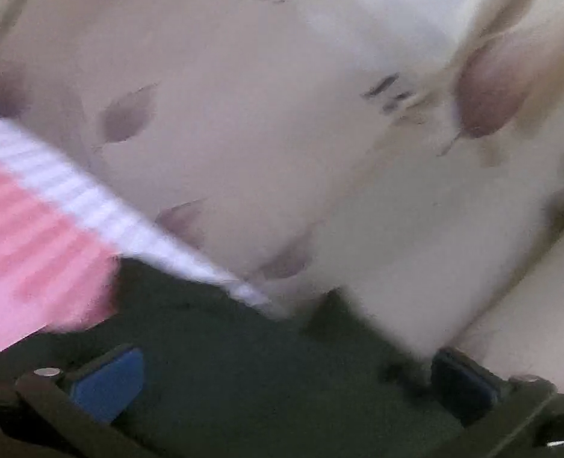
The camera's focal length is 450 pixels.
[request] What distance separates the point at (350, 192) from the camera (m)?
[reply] 0.46 metres.
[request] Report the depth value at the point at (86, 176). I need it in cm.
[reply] 50 centimetres.
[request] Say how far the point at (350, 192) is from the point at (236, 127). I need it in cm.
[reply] 14 centimetres.
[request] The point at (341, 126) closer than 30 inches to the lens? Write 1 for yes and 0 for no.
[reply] 1
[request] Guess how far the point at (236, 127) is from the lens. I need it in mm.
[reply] 484 millimetres.
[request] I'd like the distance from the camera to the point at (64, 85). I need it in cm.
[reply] 46 centimetres.
